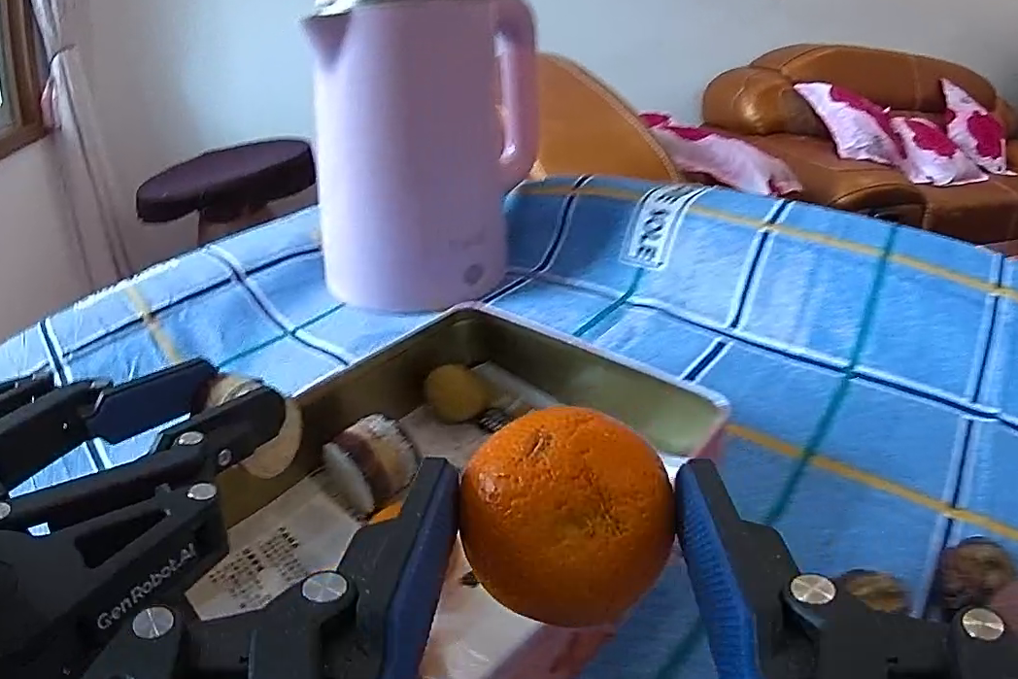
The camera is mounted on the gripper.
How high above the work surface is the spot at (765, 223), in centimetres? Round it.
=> Its height is 5 cm.
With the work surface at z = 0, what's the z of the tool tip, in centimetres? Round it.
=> I'd estimate 9 cm.
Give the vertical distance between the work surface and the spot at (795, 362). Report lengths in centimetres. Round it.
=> Its height is 0 cm.
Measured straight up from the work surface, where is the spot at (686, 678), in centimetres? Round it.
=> It's 0 cm up.
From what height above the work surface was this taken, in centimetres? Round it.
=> The camera is at 19 cm.
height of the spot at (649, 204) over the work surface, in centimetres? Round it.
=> It's 5 cm up.
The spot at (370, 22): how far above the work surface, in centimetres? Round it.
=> Its height is 19 cm.
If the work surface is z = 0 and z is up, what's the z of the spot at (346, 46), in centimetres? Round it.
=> It's 17 cm up.
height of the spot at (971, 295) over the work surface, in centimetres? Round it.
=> It's 5 cm up.
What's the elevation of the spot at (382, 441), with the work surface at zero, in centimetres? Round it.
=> Its height is 3 cm.
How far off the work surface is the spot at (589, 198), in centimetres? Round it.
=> It's 4 cm up.
